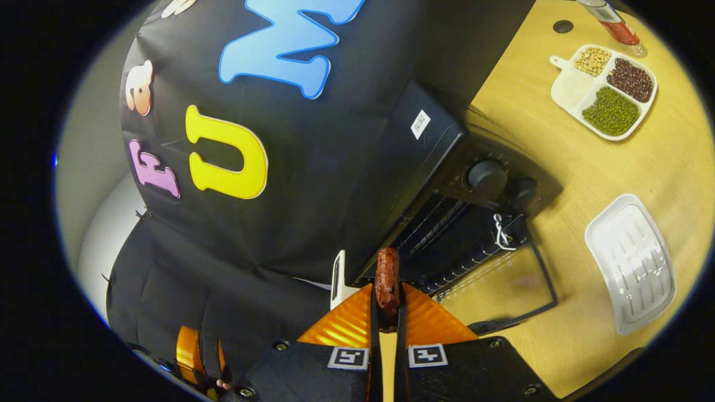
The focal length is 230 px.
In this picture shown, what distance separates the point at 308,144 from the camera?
1.727ft

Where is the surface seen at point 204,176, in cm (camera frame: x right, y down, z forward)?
(-51.2, -8.5, 60.2)

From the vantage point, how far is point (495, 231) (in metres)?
0.24

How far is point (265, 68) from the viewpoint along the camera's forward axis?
378 mm

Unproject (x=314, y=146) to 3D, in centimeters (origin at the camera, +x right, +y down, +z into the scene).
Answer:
(-10.9, -15.2, 53.2)

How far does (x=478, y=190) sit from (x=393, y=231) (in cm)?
11.3

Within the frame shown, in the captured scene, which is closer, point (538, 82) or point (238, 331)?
point (538, 82)

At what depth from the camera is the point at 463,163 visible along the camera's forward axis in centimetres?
17.7

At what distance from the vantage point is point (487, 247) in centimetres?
24.9

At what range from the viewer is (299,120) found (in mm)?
479

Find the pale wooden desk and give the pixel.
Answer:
(632,168)

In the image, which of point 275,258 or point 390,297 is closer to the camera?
point 390,297

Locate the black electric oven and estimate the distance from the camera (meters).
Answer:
(455, 175), 0.187 meters

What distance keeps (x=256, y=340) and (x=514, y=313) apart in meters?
1.39

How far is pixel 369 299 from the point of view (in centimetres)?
11.4

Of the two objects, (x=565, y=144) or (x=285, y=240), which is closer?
(x=565, y=144)

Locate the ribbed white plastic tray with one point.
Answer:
(630, 263)

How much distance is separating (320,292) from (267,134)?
752 millimetres

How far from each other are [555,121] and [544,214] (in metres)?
0.16

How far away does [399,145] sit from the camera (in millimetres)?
287
